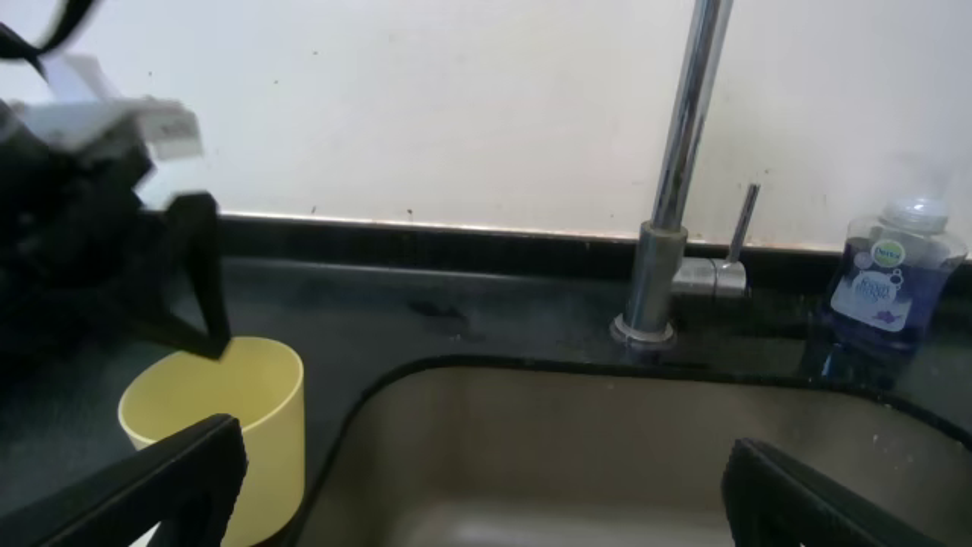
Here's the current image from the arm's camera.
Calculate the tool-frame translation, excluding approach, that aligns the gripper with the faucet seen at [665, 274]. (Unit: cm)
Shift 13.9 centimeters right and 10.8 centimeters down.
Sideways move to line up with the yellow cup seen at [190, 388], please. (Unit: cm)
Around 15.4 centimeters left.
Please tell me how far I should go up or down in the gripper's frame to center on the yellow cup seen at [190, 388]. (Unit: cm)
The gripper should go 9.4 centimeters down.
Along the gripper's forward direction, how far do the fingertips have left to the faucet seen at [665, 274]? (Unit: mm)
283 millimeters.
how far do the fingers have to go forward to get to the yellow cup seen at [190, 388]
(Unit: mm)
Estimated 125 millimeters.
